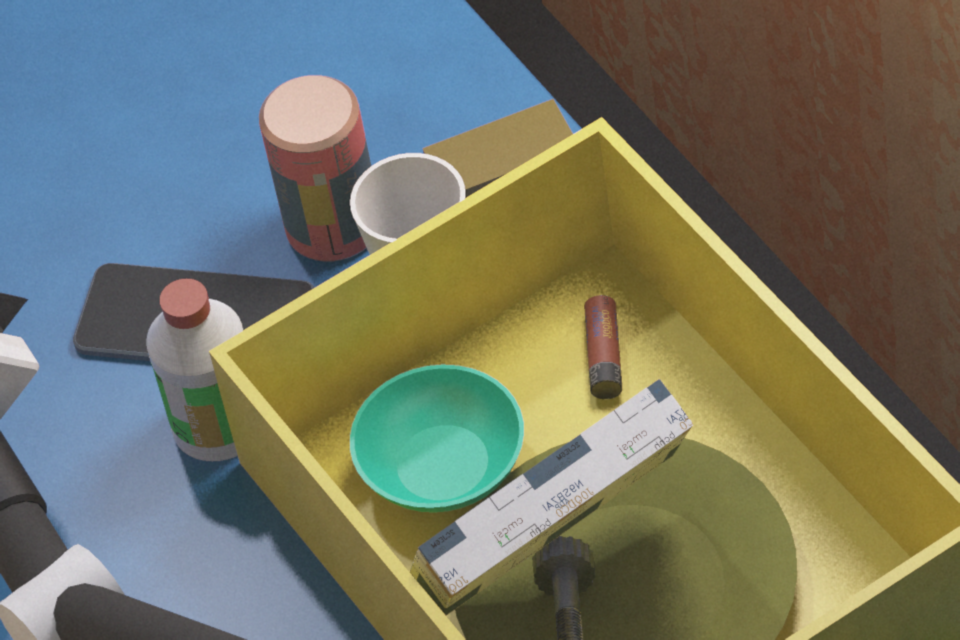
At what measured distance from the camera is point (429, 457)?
2.481m

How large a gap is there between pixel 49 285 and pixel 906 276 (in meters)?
0.792

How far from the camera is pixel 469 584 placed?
229.4cm

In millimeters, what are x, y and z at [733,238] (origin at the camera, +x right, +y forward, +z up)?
(219, 3353, 70)

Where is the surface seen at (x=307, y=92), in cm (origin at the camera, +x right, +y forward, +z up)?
(-11.3, 253.4, 14.9)

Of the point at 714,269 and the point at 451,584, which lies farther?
the point at 714,269

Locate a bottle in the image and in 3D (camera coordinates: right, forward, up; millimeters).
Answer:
[192,368], at (-181, 2437, -30)

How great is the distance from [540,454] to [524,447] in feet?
0.103

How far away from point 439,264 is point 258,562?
0.222 m

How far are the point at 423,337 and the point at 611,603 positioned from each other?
23.6 cm

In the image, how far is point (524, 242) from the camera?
8.267ft

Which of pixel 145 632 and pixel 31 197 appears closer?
pixel 145 632

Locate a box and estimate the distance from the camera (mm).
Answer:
[550,498], 2300 mm

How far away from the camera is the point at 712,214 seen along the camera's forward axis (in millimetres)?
3372

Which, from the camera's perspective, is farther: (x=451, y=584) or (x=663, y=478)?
(x=663, y=478)

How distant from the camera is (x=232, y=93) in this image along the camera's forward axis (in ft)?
8.874

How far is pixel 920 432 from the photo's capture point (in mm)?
3206

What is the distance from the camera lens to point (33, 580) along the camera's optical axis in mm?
2253

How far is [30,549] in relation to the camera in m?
2.268
